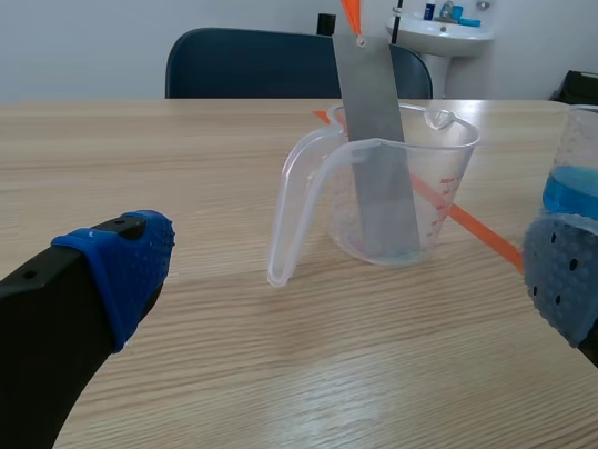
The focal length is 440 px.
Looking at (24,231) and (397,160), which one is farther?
(24,231)

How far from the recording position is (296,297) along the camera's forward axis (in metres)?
0.249

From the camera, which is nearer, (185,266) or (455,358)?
(455,358)

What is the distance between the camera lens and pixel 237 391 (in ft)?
0.617

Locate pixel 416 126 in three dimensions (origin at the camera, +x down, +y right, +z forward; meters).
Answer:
(-0.067, 0.080, 0.298)

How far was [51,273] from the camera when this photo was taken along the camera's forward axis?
0.075m

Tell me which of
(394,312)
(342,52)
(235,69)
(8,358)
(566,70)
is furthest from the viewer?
(566,70)

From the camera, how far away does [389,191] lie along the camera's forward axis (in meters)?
0.244

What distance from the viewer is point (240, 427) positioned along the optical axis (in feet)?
0.568

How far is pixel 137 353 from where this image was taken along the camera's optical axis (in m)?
0.201

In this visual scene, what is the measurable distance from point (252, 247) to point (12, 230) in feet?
0.504

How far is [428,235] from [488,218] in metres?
0.119

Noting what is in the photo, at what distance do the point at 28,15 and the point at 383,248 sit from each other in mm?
1488

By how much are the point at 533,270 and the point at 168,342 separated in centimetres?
16.6

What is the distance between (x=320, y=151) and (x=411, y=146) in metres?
0.048

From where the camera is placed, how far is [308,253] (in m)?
0.290

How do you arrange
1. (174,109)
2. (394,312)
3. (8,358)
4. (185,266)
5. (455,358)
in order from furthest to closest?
(174,109)
(185,266)
(394,312)
(455,358)
(8,358)

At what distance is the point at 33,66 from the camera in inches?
54.22

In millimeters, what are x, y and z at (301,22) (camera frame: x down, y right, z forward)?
(-823, 10, 1801)

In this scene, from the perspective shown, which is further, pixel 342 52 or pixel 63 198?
pixel 63 198

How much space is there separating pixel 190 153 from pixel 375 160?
24.4 centimetres

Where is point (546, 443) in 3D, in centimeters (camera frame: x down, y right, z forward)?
(9.3, 10.5, 17.8)

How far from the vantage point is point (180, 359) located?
7.91 inches
